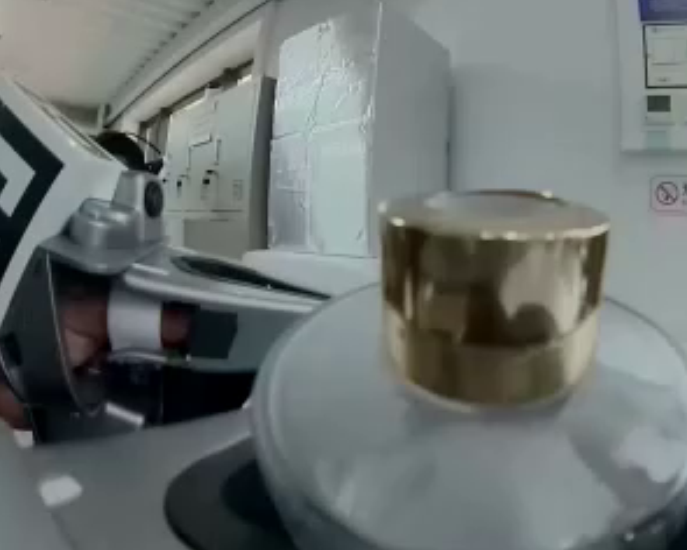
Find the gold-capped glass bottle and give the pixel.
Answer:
(483, 455)

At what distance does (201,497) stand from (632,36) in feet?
3.859

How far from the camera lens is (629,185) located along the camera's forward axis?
0.707 meters

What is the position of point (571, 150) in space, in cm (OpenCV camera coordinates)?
(63.4, -35.9, 81.4)

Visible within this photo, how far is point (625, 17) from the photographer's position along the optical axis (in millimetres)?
604

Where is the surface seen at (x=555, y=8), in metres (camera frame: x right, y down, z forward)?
(0.598, -0.849, 0.770)

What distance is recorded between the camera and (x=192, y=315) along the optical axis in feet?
0.502

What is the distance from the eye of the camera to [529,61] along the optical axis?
0.864m

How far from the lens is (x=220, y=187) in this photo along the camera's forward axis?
131.4 centimetres

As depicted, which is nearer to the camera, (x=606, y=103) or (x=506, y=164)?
(x=606, y=103)

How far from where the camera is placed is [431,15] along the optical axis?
110.6 centimetres

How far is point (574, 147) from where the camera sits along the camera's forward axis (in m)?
0.807

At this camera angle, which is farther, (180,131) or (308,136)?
(180,131)

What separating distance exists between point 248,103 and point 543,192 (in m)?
1.019

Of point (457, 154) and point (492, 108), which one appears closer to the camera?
point (492, 108)

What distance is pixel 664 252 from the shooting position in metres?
0.660

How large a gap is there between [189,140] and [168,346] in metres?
1.619

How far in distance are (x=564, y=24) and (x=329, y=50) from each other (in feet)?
2.383
